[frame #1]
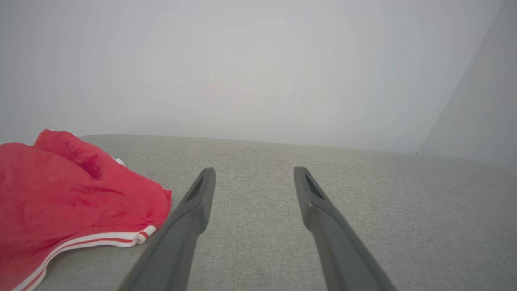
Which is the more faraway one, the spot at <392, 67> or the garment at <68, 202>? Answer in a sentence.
The spot at <392, 67> is more distant.
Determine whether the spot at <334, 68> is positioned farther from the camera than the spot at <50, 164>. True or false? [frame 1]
true
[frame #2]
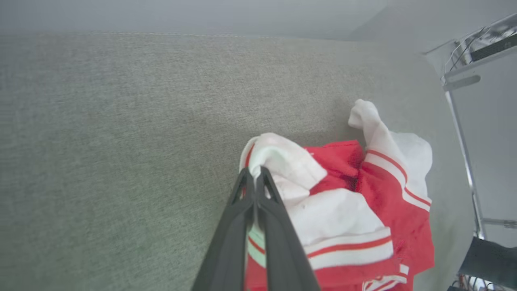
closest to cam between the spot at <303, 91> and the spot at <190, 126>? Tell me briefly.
The spot at <190, 126>.
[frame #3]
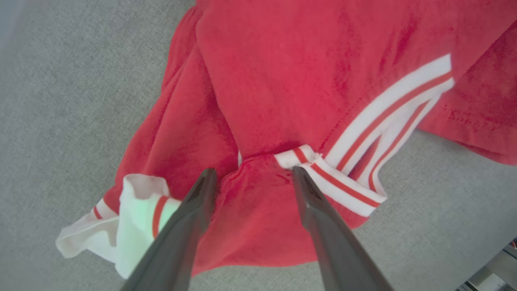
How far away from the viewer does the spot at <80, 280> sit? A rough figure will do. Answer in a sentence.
That's 18 centimetres.
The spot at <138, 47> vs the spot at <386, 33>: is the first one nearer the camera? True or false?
false
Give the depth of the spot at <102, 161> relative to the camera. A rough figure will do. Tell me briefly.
Looks like 16 centimetres.
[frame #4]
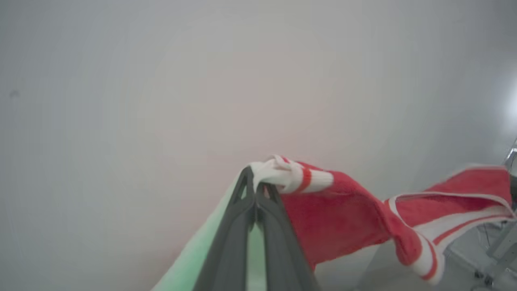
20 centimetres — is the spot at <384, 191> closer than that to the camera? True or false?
false
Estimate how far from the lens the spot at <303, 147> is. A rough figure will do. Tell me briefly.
Around 33 centimetres.
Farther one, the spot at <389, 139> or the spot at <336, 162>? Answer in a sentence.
I'd go with the spot at <389, 139>.
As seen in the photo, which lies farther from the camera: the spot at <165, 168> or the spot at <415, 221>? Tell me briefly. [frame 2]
Looks like the spot at <415, 221>.
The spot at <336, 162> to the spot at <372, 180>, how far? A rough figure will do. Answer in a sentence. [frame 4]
I'd say 10 centimetres.
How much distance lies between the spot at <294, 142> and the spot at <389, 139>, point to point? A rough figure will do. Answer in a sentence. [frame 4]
I get 22 centimetres.
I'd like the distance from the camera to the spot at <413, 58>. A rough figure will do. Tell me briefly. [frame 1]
Roughly 52 centimetres from the viewpoint.
